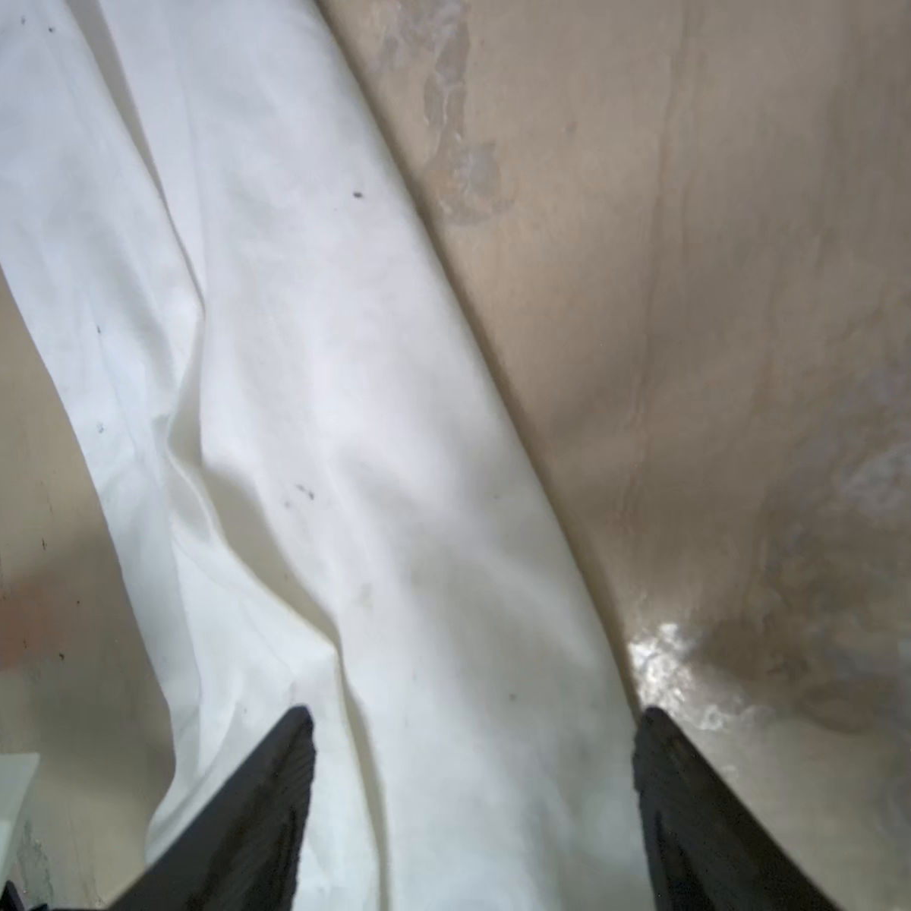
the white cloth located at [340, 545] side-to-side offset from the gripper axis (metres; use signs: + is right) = -0.038
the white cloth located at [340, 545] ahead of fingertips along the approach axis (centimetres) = 5.9
